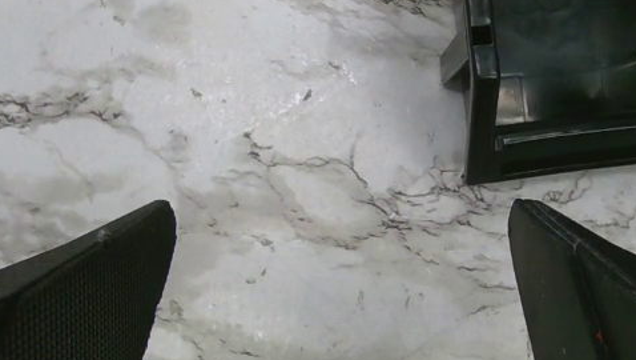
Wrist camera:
the spot at x=606, y=62 camera distance	11 inches.
farthest of the spot at x=568, y=298 and the spot at x=234, y=174	The spot at x=234, y=174.
camera range to the spot at x=391, y=195	11 inches.
